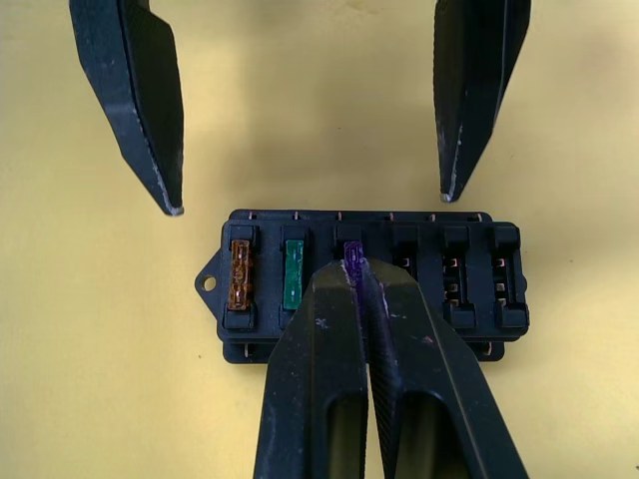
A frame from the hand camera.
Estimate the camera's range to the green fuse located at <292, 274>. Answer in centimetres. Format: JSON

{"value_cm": 11.3}

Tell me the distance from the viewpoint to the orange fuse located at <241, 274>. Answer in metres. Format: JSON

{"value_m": 0.113}

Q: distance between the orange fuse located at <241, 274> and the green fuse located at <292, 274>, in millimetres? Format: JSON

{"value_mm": 15}

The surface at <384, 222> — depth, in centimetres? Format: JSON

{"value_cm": 11.8}

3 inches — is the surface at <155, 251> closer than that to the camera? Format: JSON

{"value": false}

